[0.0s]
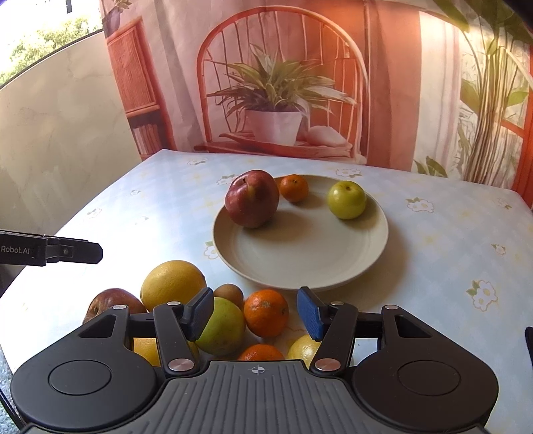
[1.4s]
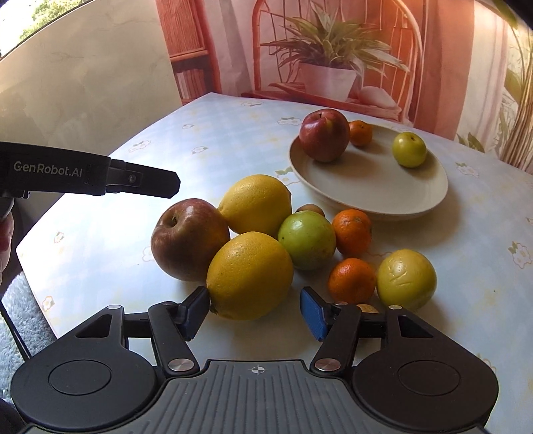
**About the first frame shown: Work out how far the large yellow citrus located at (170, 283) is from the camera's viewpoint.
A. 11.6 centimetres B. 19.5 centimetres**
B

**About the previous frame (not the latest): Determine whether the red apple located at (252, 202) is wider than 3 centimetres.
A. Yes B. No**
A

